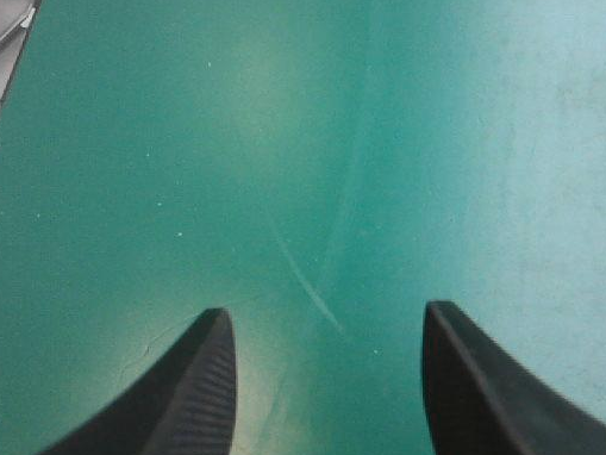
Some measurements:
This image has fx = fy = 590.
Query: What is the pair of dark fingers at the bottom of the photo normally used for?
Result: They are normally used to grasp and hold objects.
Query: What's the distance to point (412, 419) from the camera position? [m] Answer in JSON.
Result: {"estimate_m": 0.235}
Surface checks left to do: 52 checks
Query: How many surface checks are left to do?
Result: 52 checks
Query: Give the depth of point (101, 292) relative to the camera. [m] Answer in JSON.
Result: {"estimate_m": 0.281}
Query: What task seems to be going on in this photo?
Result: No clear task; nothing is being held
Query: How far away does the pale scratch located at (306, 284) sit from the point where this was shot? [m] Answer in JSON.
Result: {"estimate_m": 0.260}
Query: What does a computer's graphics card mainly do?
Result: Produces images for the screen
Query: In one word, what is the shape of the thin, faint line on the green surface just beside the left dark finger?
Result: Curved
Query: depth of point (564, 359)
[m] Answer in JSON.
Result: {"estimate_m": 0.229}
